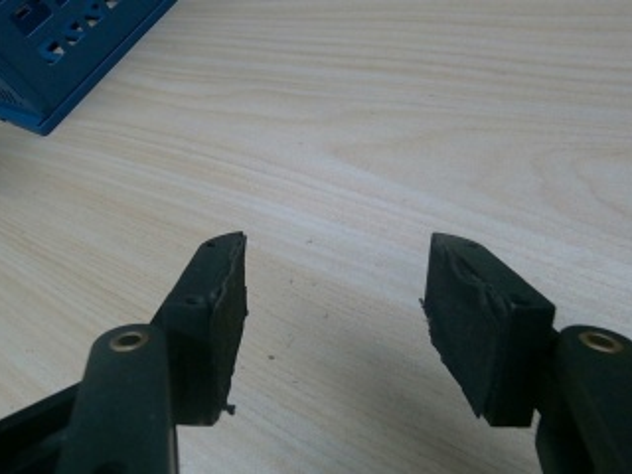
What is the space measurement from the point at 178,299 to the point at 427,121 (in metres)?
0.138

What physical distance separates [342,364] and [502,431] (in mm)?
47

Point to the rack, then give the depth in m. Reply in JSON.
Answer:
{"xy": [28, 58], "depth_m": 0.223}

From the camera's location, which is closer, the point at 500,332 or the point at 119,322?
the point at 500,332

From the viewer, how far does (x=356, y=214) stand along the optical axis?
16.2cm

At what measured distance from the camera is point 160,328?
0.070 m

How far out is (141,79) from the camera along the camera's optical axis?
0.813ft

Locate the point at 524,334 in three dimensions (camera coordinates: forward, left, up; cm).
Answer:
(6.9, -3.3, -1.5)

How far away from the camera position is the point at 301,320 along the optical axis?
14.5cm

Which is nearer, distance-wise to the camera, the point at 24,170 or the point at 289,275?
the point at 289,275

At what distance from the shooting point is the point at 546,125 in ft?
0.531

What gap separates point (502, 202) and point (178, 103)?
6.62 inches

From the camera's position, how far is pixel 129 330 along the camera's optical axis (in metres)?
0.069

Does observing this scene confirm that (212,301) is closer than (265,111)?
Yes

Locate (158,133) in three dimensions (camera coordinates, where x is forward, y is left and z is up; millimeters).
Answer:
(217, 81, 53)

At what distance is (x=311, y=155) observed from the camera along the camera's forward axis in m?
0.183

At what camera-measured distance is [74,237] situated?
19.3 centimetres
